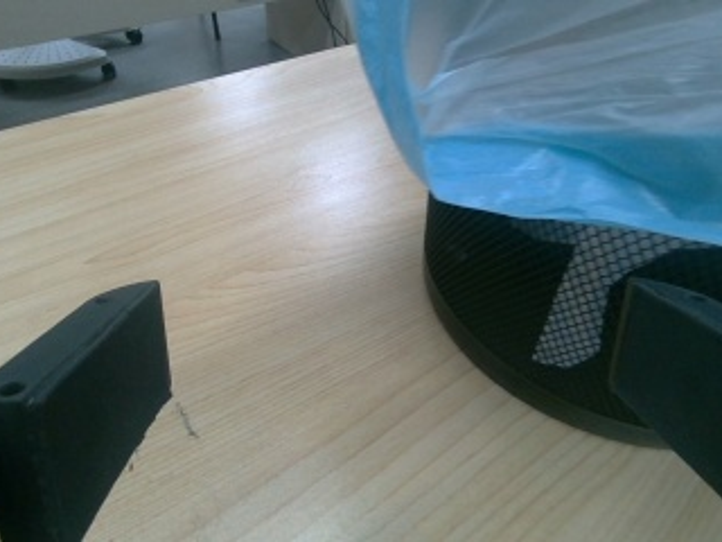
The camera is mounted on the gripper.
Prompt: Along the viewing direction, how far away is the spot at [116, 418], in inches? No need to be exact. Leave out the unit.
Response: 3

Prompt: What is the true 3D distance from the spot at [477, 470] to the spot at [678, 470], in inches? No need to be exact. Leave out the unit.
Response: 3

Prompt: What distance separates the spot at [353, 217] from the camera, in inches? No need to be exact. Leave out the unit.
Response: 12

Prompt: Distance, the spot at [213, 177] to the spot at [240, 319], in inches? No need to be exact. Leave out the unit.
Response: 5

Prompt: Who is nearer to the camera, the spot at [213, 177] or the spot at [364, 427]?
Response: spot at [364, 427]

